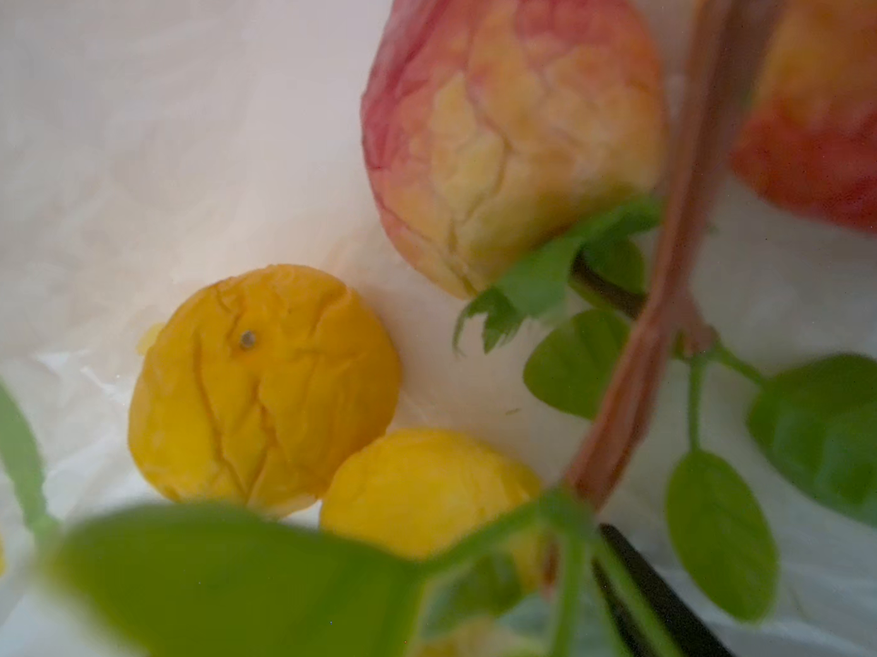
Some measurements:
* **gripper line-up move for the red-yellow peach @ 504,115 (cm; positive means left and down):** (-1.0, -8.3)
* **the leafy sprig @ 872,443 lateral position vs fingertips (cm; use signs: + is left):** -6.8
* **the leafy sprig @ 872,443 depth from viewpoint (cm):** 6.6
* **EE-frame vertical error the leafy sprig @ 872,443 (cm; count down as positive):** -4.0
